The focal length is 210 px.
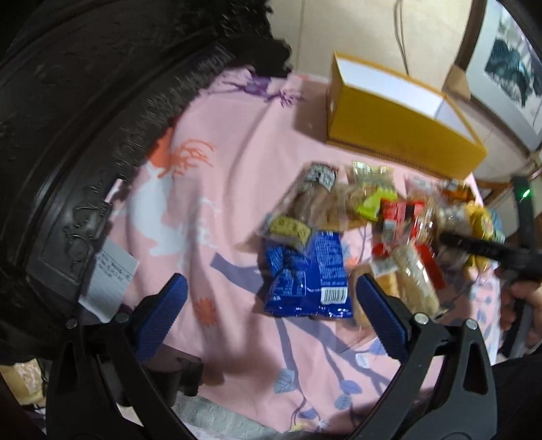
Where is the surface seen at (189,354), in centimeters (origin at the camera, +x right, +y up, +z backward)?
(-8.6, -14.8, -17.3)

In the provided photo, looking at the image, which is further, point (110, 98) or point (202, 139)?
point (202, 139)

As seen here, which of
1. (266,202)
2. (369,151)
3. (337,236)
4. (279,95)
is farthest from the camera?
(279,95)

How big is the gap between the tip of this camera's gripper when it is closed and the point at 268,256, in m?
0.09

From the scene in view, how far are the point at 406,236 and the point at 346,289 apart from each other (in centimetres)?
10.4

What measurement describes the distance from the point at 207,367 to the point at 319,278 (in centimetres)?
15.0

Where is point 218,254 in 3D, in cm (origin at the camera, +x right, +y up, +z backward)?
(-5.9, -4.4, -22.6)

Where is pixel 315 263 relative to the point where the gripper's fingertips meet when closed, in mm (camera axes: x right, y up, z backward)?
(46, -13, -72)

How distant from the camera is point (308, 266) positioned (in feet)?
0.65

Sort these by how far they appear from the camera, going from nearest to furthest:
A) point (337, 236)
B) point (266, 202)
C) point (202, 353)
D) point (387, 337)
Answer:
1. point (387, 337)
2. point (202, 353)
3. point (337, 236)
4. point (266, 202)

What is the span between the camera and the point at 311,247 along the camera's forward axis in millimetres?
214

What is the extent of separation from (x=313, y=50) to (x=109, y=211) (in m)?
0.62

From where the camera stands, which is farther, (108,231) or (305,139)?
(305,139)

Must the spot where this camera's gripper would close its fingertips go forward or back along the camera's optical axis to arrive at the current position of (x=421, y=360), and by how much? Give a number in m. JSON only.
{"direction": "back", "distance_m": 0.088}

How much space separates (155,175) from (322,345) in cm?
33.0

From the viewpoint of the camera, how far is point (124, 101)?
211 mm

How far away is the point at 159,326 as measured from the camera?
0.07 meters

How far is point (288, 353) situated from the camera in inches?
7.16

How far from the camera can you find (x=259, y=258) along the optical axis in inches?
9.32

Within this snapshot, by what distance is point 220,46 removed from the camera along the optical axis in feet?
1.31

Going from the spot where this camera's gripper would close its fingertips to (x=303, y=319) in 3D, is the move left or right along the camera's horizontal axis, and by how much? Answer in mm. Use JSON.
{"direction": "right", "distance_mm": 36}

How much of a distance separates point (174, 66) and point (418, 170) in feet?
1.67

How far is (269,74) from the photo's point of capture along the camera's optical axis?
47.8 cm

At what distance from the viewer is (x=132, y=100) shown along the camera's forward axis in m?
0.23

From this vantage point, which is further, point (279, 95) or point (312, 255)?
point (279, 95)

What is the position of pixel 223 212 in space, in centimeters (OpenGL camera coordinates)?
(-6.1, 0.5, -26.2)

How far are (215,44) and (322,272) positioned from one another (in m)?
0.57
